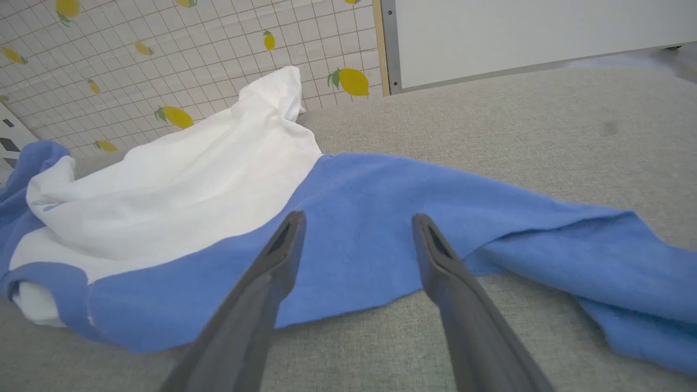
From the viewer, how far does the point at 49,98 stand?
83.0cm

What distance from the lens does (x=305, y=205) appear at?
171mm

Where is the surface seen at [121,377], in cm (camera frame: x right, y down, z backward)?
(-12.0, 9.6, -13.5)

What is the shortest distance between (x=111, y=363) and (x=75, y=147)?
1.250 m

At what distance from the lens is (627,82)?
10.54 inches

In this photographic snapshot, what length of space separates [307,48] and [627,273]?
0.800 m

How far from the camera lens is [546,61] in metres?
0.927

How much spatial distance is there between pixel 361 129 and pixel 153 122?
94.2cm

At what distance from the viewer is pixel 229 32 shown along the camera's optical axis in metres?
0.711

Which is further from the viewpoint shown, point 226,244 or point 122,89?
point 122,89

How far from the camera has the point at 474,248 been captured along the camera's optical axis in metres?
0.134

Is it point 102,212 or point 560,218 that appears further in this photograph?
point 102,212

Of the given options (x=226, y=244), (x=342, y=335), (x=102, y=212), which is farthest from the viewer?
(x=102, y=212)

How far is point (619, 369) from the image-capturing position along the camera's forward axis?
3.96 inches

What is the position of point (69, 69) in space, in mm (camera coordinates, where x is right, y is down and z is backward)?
(-846, -380, -771)

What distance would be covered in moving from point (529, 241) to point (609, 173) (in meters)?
0.108

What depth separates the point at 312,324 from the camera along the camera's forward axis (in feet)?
0.449

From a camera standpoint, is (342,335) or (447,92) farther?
(447,92)

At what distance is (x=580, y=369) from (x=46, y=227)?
0.333 m

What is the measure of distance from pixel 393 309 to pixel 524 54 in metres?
1.114

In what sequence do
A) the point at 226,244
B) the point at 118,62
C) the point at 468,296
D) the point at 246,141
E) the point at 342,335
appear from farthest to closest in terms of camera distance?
the point at 118,62 → the point at 246,141 → the point at 226,244 → the point at 342,335 → the point at 468,296

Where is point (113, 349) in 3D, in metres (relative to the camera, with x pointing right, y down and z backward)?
(-0.134, 0.088, -0.147)

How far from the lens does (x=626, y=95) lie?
248 millimetres
